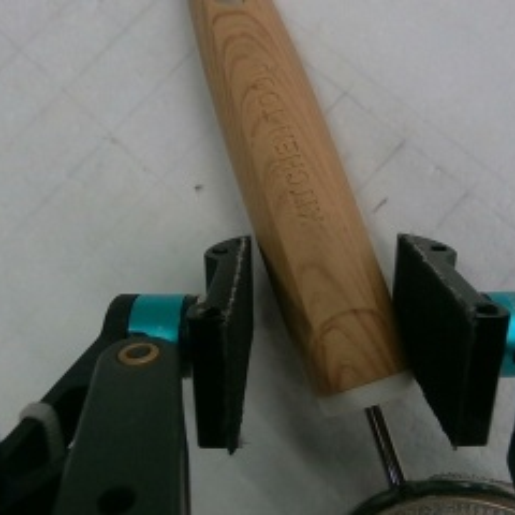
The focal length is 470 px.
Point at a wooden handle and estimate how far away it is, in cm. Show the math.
Pixel: (297, 194)
Edge pixels: (245, 204), (342, 171)
Span in pixels = √((342 - 245)² + (204 - 171)²) = 102 px
Actual span ≈ 2.3 cm
Depth = focal length · actual span / span in pixels = 470 · 2.3 / 102 = 10.6 cm
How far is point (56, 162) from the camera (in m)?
0.122
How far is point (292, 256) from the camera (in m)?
0.095
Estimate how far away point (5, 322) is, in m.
0.115
